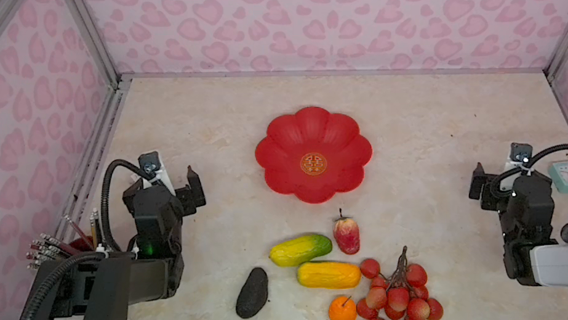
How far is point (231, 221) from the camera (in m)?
0.960
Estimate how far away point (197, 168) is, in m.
1.052
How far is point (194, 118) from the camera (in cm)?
115.2
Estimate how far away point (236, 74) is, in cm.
125.6
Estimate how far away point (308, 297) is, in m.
0.861
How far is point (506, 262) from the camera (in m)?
0.737
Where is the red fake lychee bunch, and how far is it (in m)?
(397, 307), 0.797 m
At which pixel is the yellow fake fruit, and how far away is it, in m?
(312, 275), 0.852 m
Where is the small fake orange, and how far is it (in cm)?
(343, 311), 81.0 cm
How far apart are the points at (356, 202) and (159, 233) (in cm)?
43.6
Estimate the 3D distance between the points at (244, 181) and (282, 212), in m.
0.117
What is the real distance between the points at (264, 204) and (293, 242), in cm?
13.3
